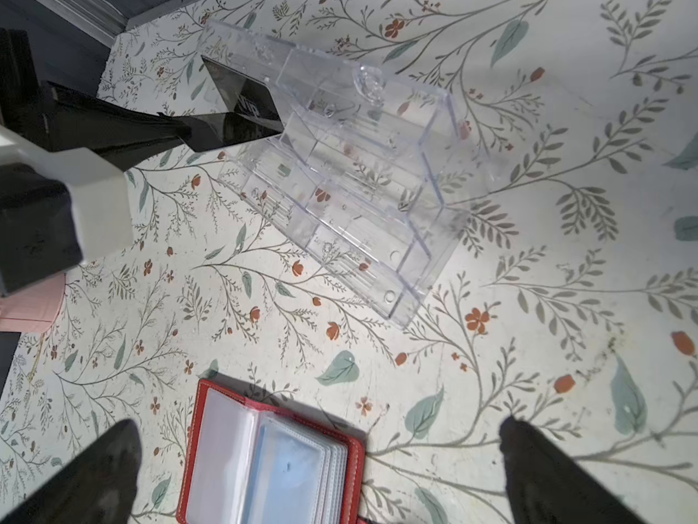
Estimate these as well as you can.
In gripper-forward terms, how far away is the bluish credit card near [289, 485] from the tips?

8.4 cm forward.

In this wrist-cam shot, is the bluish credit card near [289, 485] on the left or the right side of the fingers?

Should be left.

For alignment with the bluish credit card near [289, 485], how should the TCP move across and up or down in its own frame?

Move the gripper 2.5 cm left and 15.5 cm down.

